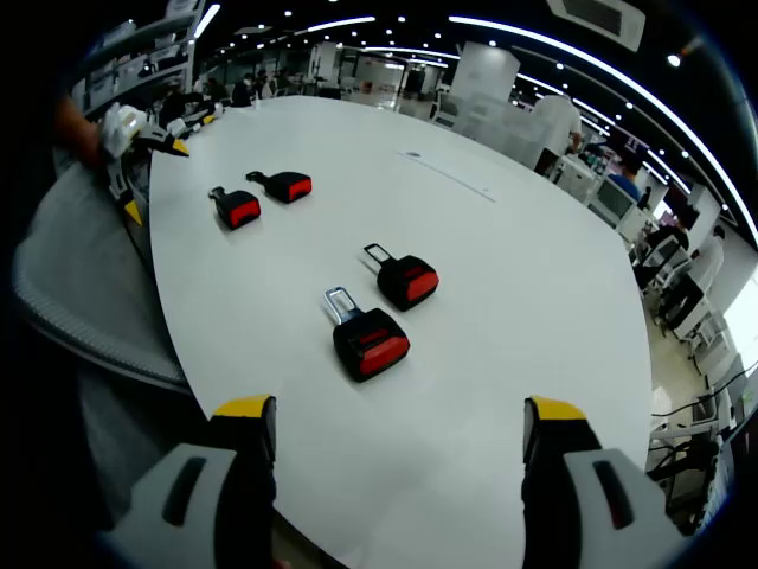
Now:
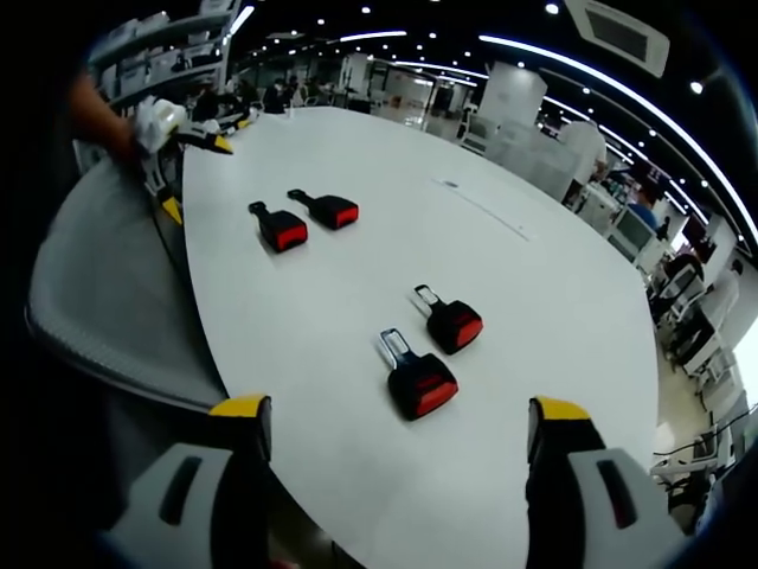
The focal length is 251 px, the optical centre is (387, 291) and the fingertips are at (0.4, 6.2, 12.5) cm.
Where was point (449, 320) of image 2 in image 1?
[399, 274]
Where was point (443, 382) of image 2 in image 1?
[390, 336]
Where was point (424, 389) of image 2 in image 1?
[368, 344]
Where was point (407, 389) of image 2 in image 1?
[351, 345]
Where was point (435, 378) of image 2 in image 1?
[380, 332]
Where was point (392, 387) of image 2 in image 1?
[337, 345]
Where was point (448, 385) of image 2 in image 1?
[396, 340]
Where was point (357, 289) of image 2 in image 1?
[308, 257]
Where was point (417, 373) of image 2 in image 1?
[361, 328]
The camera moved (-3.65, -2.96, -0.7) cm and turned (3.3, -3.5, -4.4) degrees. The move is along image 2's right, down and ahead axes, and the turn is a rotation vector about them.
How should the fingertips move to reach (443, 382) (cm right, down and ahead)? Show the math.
Same point in image 1: (390, 336)
Lens distortion: too large to triangulate
Estimated depth ~ 19.5 cm
Right of the camera ~ 4.7 cm
Down from the camera ~ 7.5 cm
From the fingertips = (right, down, depth) - fingertips = (4.7, 7.5, 19.5) - (0.4, 6.2, 12.5) = (4.3, 1.3, 7.0) cm
Is that point where the fingertips would close? no
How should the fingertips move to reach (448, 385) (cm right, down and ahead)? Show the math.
Same point in image 1: (396, 340)
Lens distortion: too large to triangulate
Estimated depth ~ 19.5 cm
Right of the camera ~ 5.1 cm
Down from the camera ~ 7.9 cm
From the fingertips = (right, down, depth) - fingertips = (5.1, 7.9, 19.5) - (0.4, 6.2, 12.5) = (4.7, 1.7, 7.0) cm
Is that point where the fingertips would close? no
